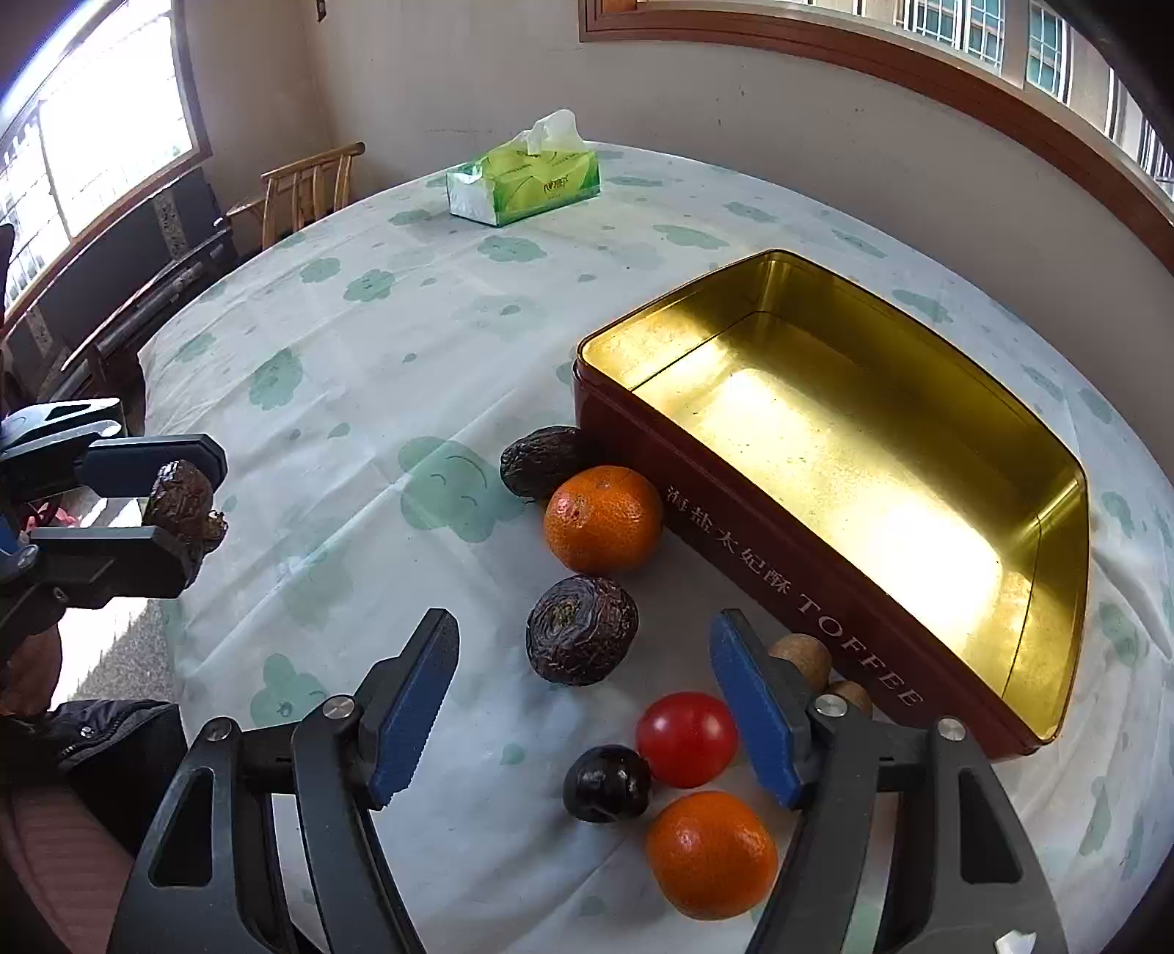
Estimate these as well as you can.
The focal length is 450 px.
**Question:** Select the object that is smaller in real life: the orange at x=601, y=525 or the green tissue pack.
**Answer:** orange

**Question:** Is the green tissue pack a place that the gold tray at x=862, y=422 reaches by moving closer to the camera or farther from the camera?
**Answer:** farther

**Question:** is the gold tray at x=862, y=422 down or up from the green tissue pack in the frame
**Answer:** down

**Question:** The gold tray at x=862, y=422 is the destination. Which way should the green tissue pack be pushed: left or right?
**Answer:** right

**Question:** Which way, left or right, should the gold tray at x=862, y=422 be dragged across the image to reach the orange at x=601, y=525?
**Answer:** left

**Question:** Starting at the orange at x=601, y=525 in the picture, would you move down or up to reach the green tissue pack?
**Answer:** up

